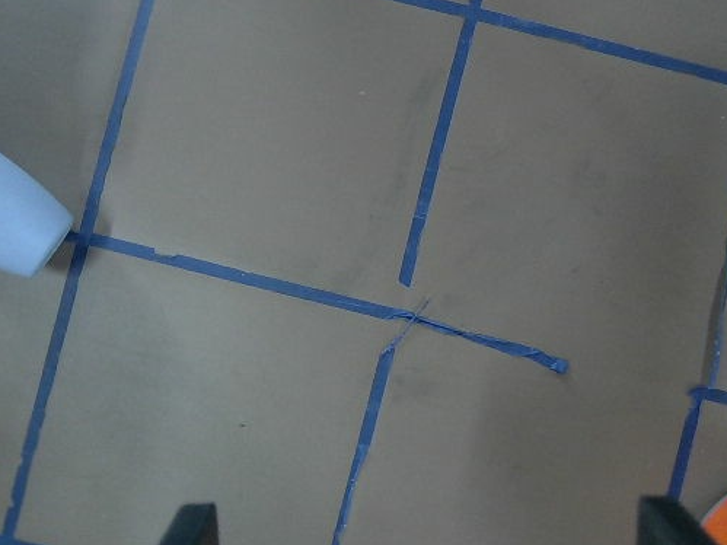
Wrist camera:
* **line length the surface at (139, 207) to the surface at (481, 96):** 0.275 m.
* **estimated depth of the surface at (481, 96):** 0.516 m.
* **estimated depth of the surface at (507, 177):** 0.516 m.
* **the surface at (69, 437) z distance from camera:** 0.516 m.
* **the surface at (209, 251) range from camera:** 0.517 m.
